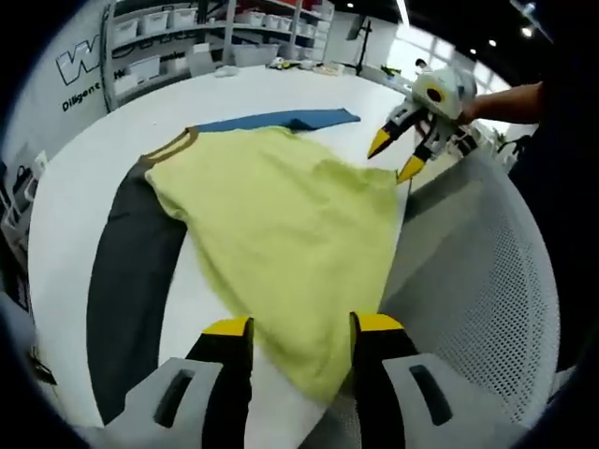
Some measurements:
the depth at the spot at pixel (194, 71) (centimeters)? 136.6 centimeters from the camera.
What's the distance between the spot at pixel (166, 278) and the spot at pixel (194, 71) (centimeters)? Around 226.2 centimeters, point to point.
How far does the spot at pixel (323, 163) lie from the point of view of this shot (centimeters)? It's roughly 31.4 centimeters from the lens.
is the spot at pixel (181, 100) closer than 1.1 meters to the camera Yes
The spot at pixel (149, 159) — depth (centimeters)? Around 26.8 centimeters.
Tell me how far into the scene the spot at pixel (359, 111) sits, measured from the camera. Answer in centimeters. I'd say 57.8 centimeters.
